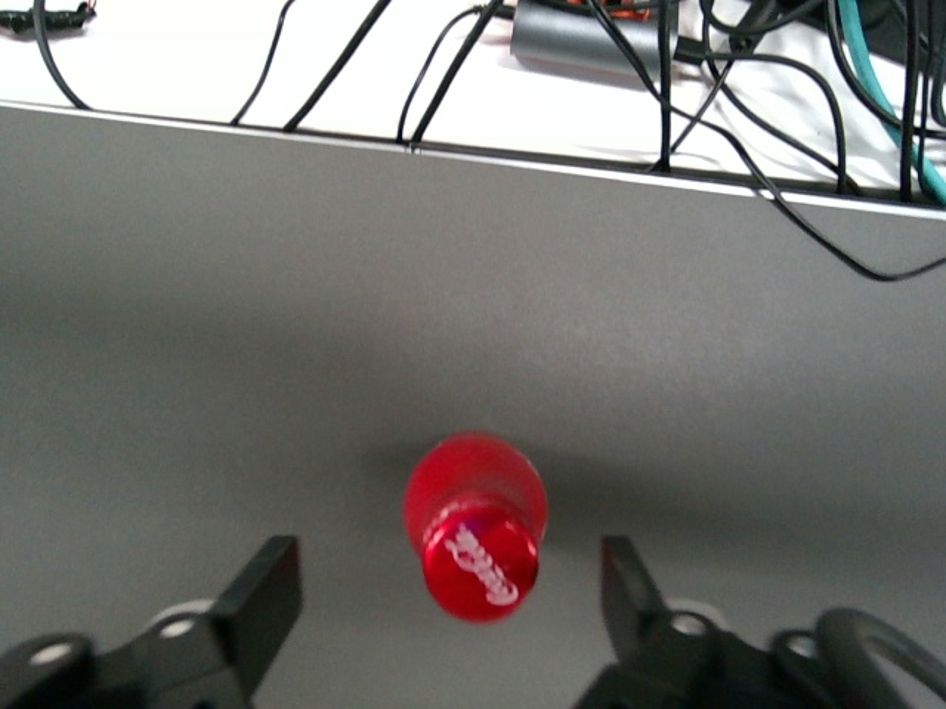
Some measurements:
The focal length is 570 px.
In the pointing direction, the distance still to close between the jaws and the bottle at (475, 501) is 2.7 cm.
